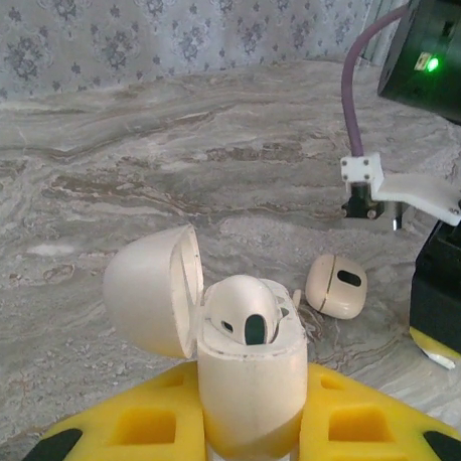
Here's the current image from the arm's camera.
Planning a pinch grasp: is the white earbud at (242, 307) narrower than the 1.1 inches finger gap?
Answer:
Yes
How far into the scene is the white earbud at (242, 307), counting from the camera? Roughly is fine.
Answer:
Around 3 inches
